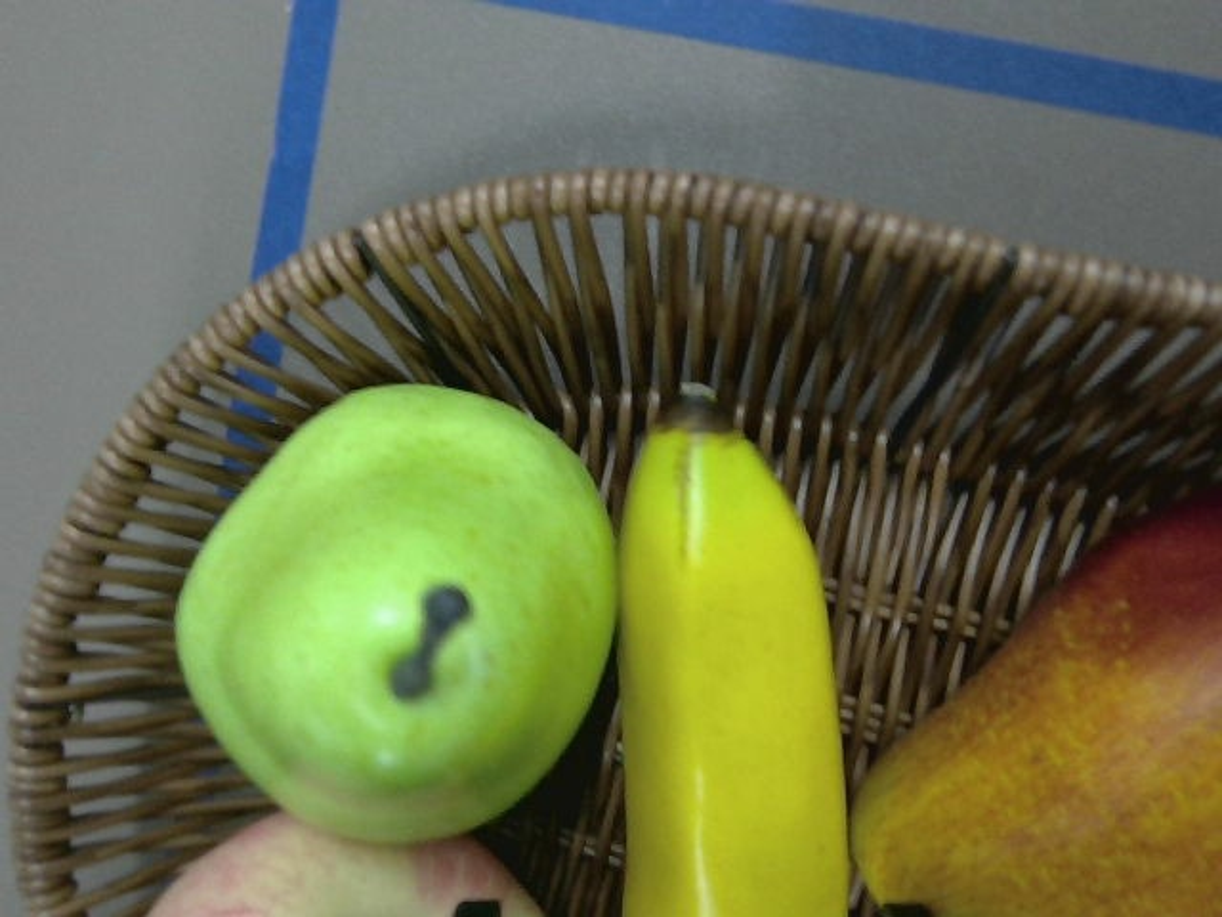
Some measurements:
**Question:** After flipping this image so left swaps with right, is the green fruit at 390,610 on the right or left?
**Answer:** right

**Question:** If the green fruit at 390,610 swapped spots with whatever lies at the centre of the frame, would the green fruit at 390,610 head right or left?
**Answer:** right

